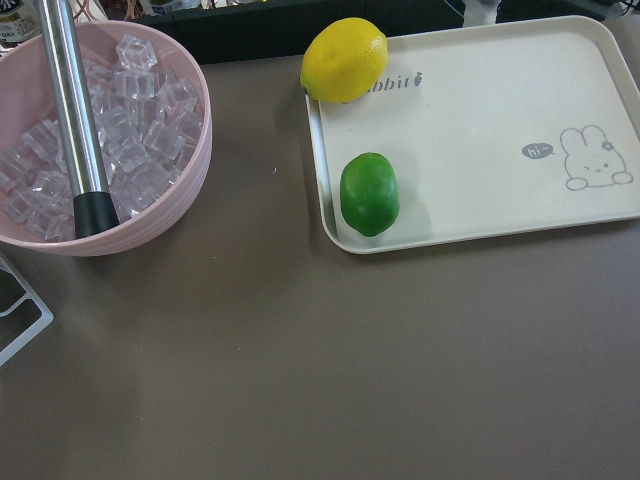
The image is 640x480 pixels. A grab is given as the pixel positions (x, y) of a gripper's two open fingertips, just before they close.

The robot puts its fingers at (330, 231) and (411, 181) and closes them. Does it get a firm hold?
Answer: Yes

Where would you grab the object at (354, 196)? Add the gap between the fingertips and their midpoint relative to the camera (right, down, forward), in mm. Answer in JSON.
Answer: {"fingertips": [[327, 202], [407, 198]], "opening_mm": 68, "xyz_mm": [40, -36, 393]}

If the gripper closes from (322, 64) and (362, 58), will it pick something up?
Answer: No

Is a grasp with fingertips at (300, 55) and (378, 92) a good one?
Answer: Yes

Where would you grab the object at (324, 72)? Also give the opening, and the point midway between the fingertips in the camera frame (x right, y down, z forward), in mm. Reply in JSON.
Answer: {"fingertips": [[296, 68], [393, 59]], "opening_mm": 90, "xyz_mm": [22, -165, 431]}

